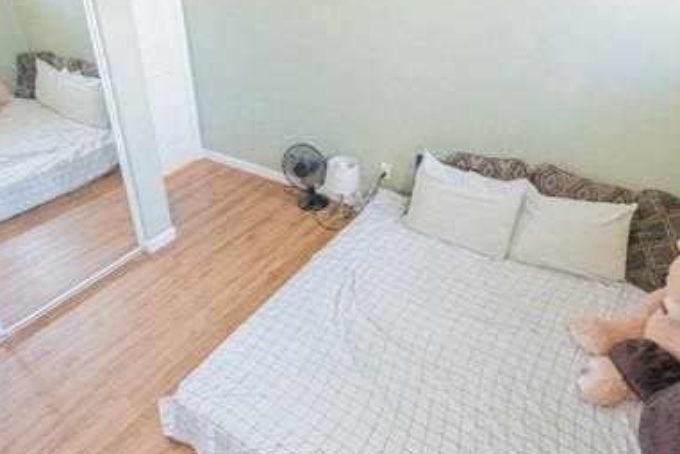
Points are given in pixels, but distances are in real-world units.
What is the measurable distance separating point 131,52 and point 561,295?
2.46 metres

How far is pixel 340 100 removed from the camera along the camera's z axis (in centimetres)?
299

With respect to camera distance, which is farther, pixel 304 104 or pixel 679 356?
pixel 304 104

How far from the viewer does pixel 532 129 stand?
2457 millimetres

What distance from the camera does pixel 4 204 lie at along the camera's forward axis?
7.88 feet

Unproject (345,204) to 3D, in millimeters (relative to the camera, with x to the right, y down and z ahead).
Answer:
(33, -169, 3260)

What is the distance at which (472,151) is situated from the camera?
8.81ft

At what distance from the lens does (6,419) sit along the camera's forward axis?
202 centimetres

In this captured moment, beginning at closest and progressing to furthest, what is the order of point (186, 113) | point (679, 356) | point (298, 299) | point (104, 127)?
point (679, 356) < point (298, 299) < point (104, 127) < point (186, 113)

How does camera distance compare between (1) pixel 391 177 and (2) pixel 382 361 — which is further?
(1) pixel 391 177

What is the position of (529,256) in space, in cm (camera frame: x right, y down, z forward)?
(91, 13, 232)

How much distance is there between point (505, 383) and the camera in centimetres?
179

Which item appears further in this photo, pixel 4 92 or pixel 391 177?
pixel 391 177

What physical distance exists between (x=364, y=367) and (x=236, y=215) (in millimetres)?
1780

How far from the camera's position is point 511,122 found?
8.19ft

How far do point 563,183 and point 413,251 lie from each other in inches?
32.7

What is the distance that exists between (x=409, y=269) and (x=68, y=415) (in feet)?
5.32

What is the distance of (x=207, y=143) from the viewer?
3.91 meters

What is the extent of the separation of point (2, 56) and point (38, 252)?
108 cm

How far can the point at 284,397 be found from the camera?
5.67 feet

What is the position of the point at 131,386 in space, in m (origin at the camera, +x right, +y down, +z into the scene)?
(-0.94, 0.70, 2.15)

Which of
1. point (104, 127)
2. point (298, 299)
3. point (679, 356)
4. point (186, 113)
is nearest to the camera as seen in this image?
point (679, 356)

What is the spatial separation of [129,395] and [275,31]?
2.26 metres
